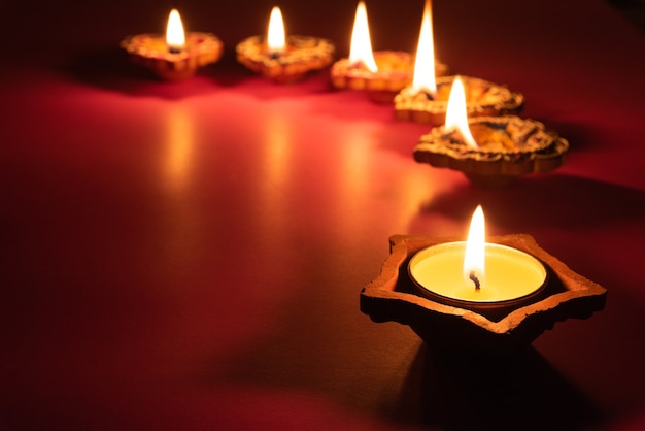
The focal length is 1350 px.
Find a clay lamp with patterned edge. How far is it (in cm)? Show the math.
Location: (467, 312)
Endpoints: (362, 290), (605, 298)
Size in pixels = √((605 − 362)² + (298 − 290)²) = 243 px
Actual size ≈ 6.4 cm
Distance = focal length × actual size ÷ size in pixels = 1350 × 6.4 ÷ 243 = 35.6 cm
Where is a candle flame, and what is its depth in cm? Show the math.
Location: (475, 250)
Endpoints: (474, 286), (478, 205)
Size in pixels = √((478 − 474)² + (286 − 205)²) = 81 px
Actual size ≈ 2.2 cm
Distance = focal length × actual size ÷ size in pixels = 1350 × 2.2 ÷ 81 = 36.7 cm
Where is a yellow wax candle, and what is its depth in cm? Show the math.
Location: (498, 273)
Endpoints: (409, 269), (545, 277)
Size in pixels = √((545 − 409)² + (277 − 269)²) = 136 px
Actual size ≈ 3.9 cm
Distance = focal length × actual size ÷ size in pixels = 1350 × 3.9 ÷ 136 = 38.7 cm
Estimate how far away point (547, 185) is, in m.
0.486
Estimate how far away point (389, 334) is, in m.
0.385
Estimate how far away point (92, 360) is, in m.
0.375
